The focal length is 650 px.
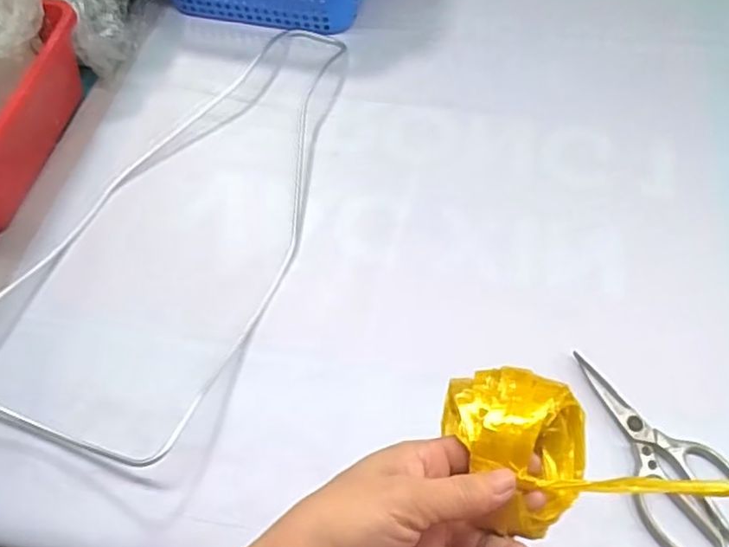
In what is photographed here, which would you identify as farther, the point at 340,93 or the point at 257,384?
the point at 340,93

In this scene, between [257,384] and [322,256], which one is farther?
[322,256]

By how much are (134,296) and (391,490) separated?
1.546 ft

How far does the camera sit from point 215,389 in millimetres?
608

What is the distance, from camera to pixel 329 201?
2.403 ft

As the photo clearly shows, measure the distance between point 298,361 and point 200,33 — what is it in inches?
20.55

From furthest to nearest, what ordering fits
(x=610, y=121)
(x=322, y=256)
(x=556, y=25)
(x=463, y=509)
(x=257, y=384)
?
(x=556, y=25) > (x=610, y=121) > (x=322, y=256) > (x=257, y=384) > (x=463, y=509)

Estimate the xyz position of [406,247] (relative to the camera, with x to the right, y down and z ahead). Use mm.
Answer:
(45, -28, 702)

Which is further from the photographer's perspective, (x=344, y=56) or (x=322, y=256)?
(x=344, y=56)

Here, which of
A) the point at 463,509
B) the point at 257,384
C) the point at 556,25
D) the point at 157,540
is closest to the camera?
the point at 463,509

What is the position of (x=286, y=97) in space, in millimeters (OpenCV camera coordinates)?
(-99, -224, 825)

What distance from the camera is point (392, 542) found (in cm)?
26.8

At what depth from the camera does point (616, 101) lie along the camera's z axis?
31.49 inches

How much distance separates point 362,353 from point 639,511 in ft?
0.920

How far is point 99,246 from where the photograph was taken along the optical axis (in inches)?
27.89

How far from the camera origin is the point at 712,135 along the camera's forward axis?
773mm

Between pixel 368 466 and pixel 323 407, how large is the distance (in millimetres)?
321

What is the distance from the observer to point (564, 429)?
1.075 ft

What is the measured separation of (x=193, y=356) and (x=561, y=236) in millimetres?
402

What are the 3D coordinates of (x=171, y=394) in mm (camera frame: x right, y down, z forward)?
(-182, 114, 617)

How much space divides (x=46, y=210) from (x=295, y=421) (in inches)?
15.12

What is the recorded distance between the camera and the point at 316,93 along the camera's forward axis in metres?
0.813

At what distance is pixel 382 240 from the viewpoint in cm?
70.7
